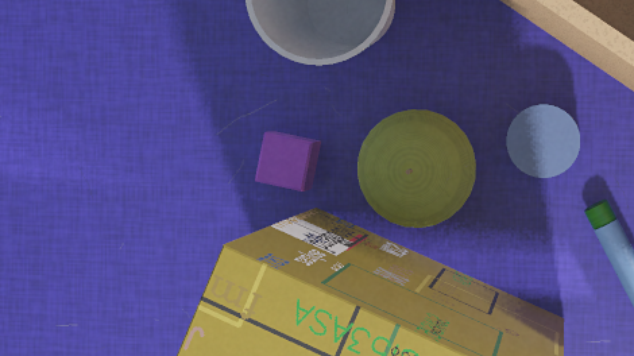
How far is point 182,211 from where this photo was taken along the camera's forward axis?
30.82 inches

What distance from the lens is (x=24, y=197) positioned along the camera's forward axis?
0.800 metres

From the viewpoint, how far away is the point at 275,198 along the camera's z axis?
2.534 ft

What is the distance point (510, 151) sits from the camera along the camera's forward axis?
2.359 ft

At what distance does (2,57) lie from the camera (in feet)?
2.619

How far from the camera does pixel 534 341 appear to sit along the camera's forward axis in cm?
63.8

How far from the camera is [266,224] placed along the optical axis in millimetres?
774
